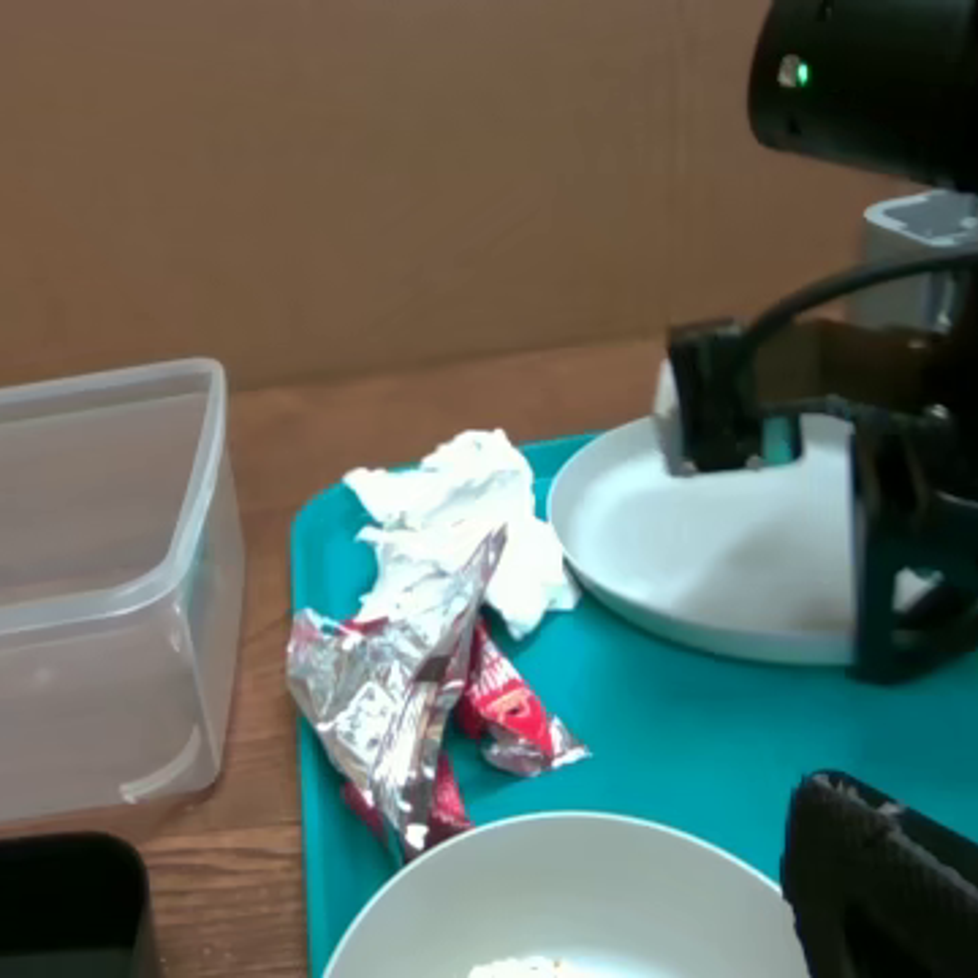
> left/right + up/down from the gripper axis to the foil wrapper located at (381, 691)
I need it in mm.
Move the gripper 4 mm right and 111 mm down.
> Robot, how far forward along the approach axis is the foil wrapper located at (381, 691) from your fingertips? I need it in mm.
Around 157 mm to go.
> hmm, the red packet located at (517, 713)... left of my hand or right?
I'd say right.
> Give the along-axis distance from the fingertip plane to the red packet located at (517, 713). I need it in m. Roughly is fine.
Something like 0.17 m.
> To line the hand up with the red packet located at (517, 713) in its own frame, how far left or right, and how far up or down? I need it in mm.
To line the gripper up with the red packet located at (517, 713) in its own frame, it should move 51 mm right and 128 mm down.
